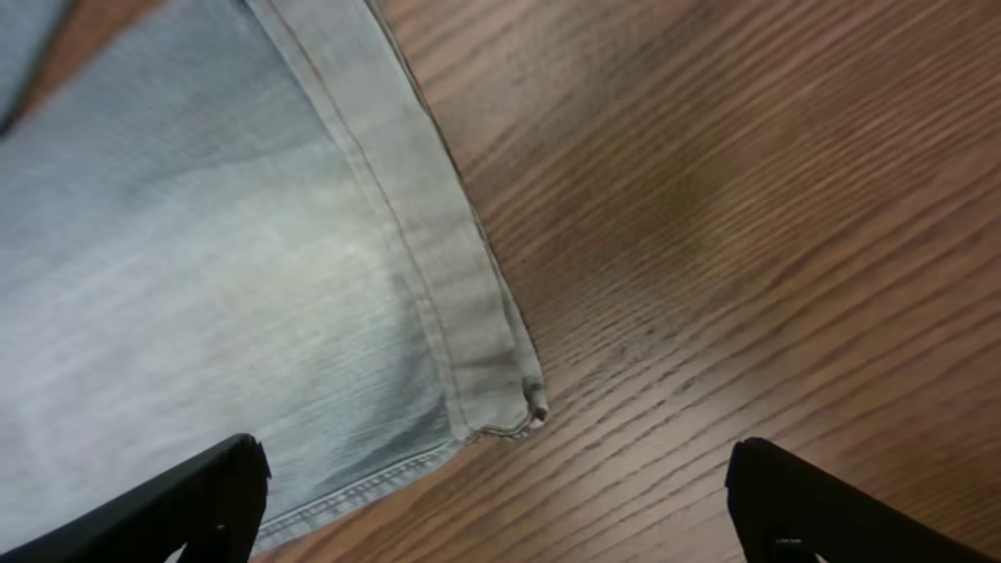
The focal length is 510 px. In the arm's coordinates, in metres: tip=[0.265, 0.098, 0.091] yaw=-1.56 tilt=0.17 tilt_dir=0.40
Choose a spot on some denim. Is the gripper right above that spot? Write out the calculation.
Denim: at (255, 290)
Where the gripper would land: (514, 296)
Error right in the picture ≈ -0.104 m
Error up in the picture ≈ -0.001 m
Picture right, in the arm's axes = (cos(yaw), sin(yaw)) = (cos(-1.56), sin(-1.56)) = (0.011, -1.000)
Picture up, in the arm's axes = (-sin(yaw), cos(yaw)) = (1.000, 0.011)
Move = error right * picture right + error up * picture up = -0.104 * (0.011, -1.000) + (-0.001) * (1.000, 0.011) = (-0.002, 0.104) m
Target = tip + move = (0.265, 0.098) + (-0.002, 0.104) = (0.263, 0.202) m
Distance to move = sqrt((-0.002)^2 + 0.104^2) = 0.104 m
Lined up (within 0.02 m)? 0.104 >= 0.02, so no
